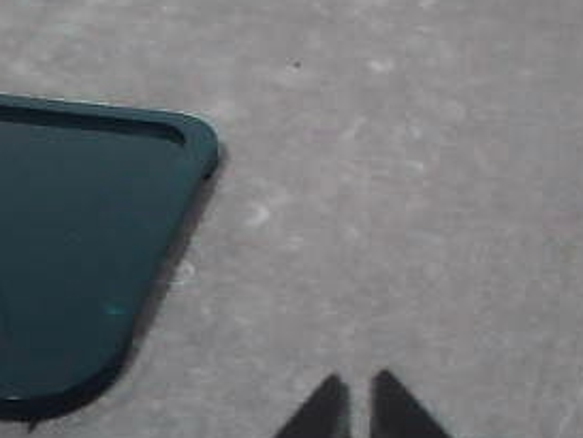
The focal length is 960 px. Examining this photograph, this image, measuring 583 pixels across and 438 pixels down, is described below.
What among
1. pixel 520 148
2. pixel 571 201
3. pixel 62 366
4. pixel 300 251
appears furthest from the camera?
pixel 520 148

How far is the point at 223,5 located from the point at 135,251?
218mm

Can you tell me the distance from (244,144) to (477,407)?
0.530ft

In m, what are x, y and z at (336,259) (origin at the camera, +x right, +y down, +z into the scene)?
(0.016, 0.014, 0.335)

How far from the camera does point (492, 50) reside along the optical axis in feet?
1.56

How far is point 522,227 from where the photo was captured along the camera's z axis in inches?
13.90

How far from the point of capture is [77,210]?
35.0 centimetres

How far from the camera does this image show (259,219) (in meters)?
0.35

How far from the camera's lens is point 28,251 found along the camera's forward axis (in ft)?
1.08

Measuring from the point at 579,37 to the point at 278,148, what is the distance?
196 millimetres

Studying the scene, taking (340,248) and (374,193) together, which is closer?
(340,248)

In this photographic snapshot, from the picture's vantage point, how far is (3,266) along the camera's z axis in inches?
12.73

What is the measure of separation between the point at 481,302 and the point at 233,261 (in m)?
0.09

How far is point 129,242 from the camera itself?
33.5cm

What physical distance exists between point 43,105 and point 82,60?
0.05m

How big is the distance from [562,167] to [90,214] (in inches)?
7.38

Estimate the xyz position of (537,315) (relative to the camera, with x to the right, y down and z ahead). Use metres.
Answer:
(0.081, 0.032, 0.314)

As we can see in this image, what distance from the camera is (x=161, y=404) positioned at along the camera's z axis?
280 mm

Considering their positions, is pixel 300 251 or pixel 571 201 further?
pixel 571 201

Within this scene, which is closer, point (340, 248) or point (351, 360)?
point (351, 360)

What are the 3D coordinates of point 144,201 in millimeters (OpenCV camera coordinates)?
(-53, -6, 354)

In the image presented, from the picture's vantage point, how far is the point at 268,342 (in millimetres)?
301

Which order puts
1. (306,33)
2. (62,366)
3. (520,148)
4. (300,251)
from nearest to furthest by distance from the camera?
(62,366), (300,251), (520,148), (306,33)
